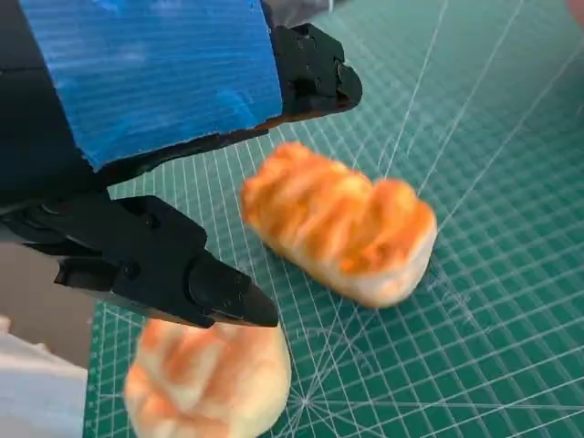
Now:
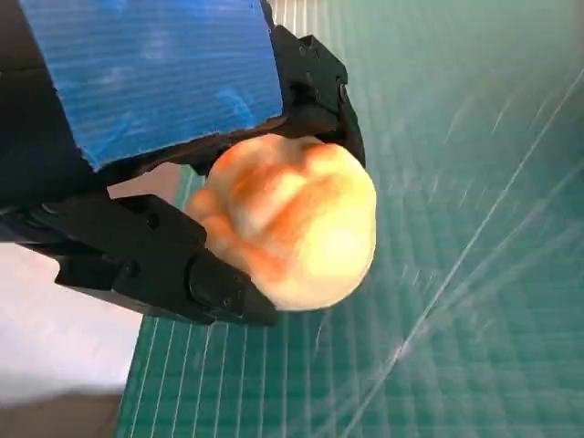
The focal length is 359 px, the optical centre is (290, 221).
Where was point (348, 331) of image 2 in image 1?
hidden
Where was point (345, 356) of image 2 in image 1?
hidden
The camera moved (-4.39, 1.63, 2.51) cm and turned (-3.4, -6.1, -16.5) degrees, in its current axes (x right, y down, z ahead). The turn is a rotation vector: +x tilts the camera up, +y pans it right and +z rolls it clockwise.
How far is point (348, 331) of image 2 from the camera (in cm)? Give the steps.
Same point in image 1: hidden, so can't triangulate
Estimated depth ≈ 17.4 cm
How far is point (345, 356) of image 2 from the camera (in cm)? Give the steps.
Same point in image 1: hidden, so can't triangulate
Estimated depth ≈ 16.8 cm
